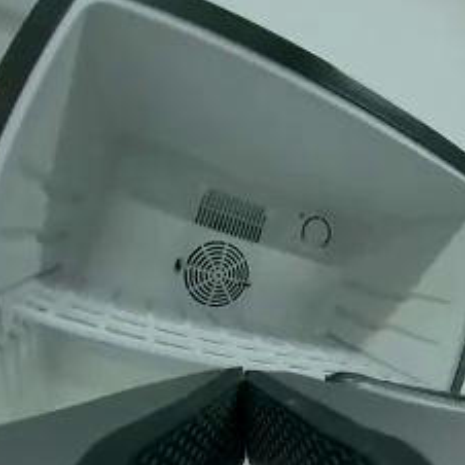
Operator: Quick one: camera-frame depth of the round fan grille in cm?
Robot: The round fan grille sits about 36.0 centimetres away.
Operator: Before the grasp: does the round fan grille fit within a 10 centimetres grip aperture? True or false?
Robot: True
